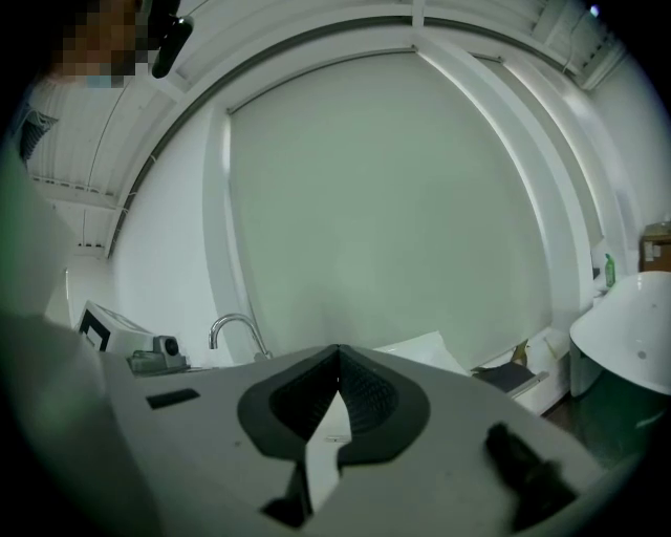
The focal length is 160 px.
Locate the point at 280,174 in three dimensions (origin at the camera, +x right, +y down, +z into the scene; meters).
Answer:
(-0.290, -0.480, 0.712)

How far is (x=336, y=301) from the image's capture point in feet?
2.154

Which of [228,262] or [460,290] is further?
[228,262]

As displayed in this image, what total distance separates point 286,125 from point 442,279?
1.148 meters

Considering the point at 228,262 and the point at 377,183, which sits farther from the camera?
the point at 228,262

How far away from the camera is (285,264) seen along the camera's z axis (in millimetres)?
705

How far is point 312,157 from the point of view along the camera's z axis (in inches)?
26.64

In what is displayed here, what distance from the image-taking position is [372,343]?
2.055ft

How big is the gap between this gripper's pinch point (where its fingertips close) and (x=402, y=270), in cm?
56.7

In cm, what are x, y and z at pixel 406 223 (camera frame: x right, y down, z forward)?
(28.0, -18.2, 59.9)

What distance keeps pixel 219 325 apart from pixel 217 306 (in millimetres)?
309

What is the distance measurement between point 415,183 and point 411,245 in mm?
277

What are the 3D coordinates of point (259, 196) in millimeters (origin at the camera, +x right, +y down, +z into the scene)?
(-408, -378, 739)

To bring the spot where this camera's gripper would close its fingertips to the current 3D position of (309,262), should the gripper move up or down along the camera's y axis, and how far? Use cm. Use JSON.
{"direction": "up", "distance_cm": 7.9}

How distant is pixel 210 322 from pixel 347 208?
2.615 feet

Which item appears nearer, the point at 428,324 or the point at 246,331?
the point at 428,324

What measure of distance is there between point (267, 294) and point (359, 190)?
25.12 inches

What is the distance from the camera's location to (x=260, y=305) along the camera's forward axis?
0.739 metres

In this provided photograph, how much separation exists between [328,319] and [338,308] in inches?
2.54

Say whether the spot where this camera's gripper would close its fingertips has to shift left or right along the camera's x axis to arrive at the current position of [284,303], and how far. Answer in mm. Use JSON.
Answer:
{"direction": "left", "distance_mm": 238}

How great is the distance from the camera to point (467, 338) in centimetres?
54.9

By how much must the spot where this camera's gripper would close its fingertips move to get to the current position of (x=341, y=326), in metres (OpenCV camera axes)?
(0.024, 0.196, 0.546)

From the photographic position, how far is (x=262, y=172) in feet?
2.418

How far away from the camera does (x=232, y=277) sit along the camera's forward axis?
723mm

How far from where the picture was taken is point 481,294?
1.761ft
